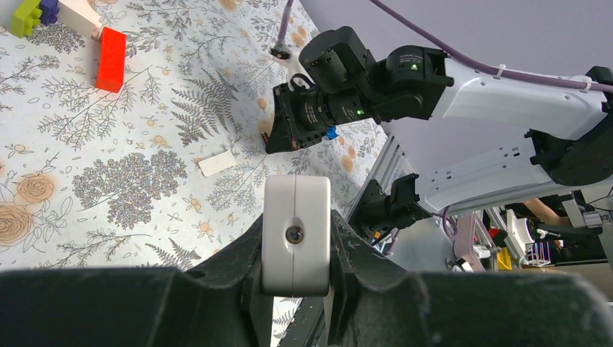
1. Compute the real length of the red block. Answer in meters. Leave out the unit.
0.079
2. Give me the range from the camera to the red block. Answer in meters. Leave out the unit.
0.371
